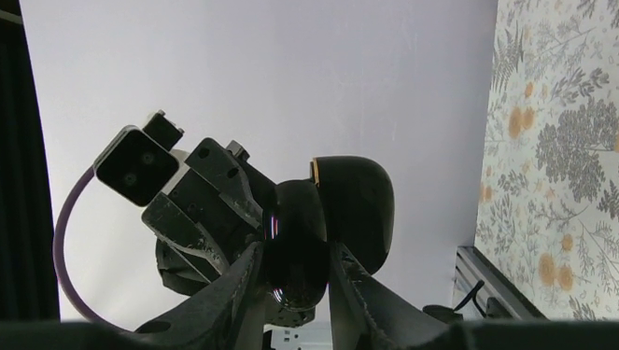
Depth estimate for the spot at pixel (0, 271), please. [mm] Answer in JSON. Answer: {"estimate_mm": 2023}
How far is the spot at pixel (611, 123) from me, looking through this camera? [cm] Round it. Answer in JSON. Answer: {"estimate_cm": 38}
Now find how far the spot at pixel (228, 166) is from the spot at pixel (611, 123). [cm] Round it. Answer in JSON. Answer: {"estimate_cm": 36}
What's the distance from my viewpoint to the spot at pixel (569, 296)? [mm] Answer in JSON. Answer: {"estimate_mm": 435}
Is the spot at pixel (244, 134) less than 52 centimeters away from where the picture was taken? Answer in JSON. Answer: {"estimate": false}
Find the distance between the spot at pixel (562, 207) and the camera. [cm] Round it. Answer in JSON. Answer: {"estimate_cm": 46}
